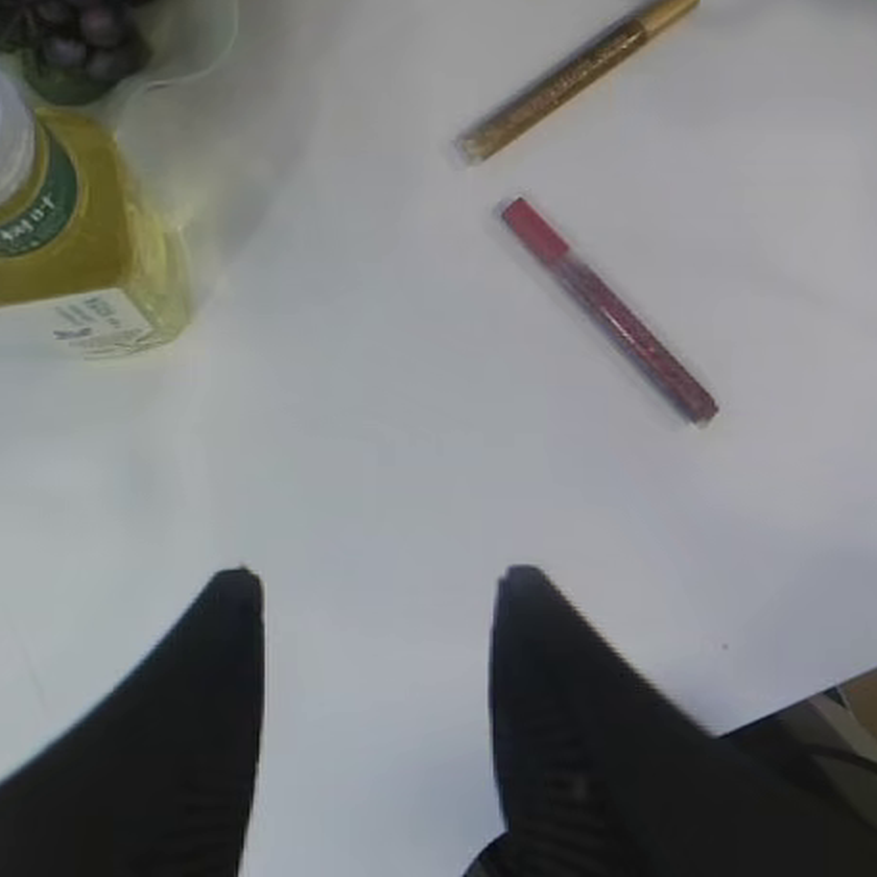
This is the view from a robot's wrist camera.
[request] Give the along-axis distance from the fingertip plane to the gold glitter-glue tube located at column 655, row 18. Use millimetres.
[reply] 364
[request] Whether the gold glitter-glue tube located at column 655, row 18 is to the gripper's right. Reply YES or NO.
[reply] YES.
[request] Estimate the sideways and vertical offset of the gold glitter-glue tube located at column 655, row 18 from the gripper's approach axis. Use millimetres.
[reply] 130 right / 73 up
